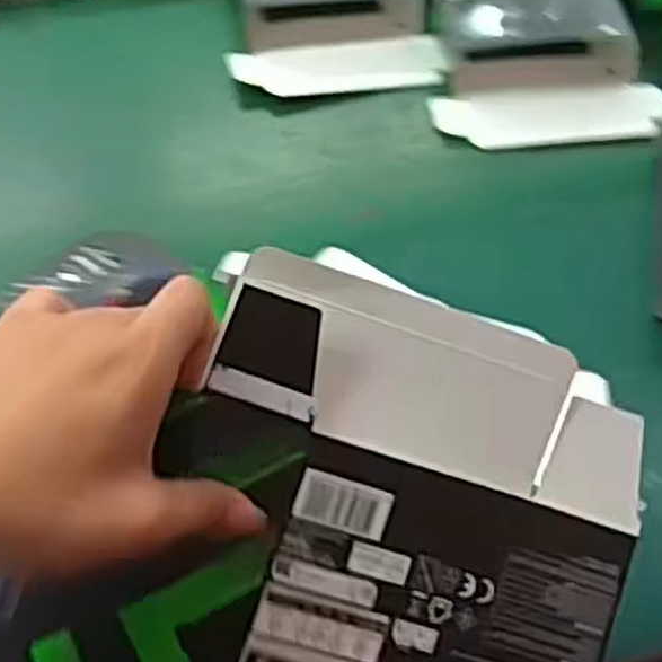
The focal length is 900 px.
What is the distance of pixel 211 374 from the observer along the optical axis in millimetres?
380

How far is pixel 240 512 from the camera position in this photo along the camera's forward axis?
1.254ft

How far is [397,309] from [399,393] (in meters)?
0.04

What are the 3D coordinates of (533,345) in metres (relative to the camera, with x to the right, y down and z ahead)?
(0.090, 0.005, 0.401)

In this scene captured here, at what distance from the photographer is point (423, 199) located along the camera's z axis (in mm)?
716

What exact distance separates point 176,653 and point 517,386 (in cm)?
18.1

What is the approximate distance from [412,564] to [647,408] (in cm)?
29.3

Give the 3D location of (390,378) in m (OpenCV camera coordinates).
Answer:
(0.026, 0.019, 0.395)

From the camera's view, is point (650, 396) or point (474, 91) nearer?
point (650, 396)

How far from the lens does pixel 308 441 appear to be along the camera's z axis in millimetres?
392

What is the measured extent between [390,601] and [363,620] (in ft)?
0.04

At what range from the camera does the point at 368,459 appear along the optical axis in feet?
1.31

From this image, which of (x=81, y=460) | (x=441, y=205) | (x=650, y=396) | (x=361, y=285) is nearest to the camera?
(x=81, y=460)

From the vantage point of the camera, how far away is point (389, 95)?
2.513 ft

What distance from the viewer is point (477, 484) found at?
40.9 centimetres

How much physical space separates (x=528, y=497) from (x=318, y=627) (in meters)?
0.11

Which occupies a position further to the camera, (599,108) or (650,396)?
(599,108)

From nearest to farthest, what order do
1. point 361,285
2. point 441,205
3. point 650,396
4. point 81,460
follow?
point 81,460 → point 361,285 → point 650,396 → point 441,205

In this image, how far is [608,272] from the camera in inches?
25.52

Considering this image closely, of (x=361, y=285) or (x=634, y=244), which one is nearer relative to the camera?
(x=361, y=285)

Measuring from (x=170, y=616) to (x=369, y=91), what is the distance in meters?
0.50

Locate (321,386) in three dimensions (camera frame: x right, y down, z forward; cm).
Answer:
(-0.3, 2.2, 38.9)

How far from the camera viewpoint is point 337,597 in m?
0.40
